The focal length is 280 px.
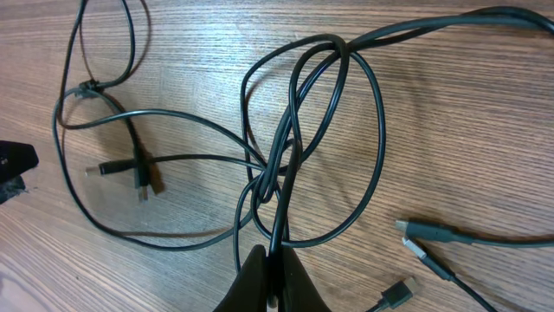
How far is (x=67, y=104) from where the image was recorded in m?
0.30

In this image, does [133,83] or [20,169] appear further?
[133,83]

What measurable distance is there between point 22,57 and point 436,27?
1.364 ft

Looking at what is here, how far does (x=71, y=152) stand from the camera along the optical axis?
305 millimetres

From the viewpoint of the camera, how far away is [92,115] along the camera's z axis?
0.28 metres

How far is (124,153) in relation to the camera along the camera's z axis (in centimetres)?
27.1

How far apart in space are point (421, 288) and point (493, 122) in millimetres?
108

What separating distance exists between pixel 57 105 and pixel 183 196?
189 millimetres

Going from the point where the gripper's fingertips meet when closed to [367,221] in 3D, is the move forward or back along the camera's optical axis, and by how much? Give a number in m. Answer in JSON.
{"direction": "forward", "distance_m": 0.089}

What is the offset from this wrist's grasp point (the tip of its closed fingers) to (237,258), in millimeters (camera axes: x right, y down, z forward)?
(-30, 50, 135)

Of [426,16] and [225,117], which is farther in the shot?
[225,117]

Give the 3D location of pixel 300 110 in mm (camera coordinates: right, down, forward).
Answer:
(18, -31, 193)

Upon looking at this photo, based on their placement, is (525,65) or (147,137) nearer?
(525,65)

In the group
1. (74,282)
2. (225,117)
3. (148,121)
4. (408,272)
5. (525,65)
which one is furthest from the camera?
(74,282)

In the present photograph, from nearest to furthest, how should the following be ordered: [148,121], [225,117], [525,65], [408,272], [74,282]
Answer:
1. [525,65]
2. [408,272]
3. [225,117]
4. [148,121]
5. [74,282]

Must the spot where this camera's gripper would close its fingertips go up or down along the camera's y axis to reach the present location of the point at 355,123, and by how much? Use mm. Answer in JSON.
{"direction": "up", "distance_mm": 55}

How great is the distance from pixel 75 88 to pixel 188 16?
0.16 meters

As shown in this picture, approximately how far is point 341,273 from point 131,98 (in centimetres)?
23.3

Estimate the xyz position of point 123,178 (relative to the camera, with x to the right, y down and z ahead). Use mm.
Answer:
(-149, 23, 276)

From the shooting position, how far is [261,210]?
8.50 inches

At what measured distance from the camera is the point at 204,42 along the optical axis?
0.22m

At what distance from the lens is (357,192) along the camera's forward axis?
185mm

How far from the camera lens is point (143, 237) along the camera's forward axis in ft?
0.90

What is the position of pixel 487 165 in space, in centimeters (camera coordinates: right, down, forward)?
(11.8, 0.5, 15.3)

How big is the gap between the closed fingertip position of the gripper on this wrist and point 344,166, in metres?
0.11

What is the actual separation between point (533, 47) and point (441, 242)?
114 mm

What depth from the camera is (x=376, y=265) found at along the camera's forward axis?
0.19 m
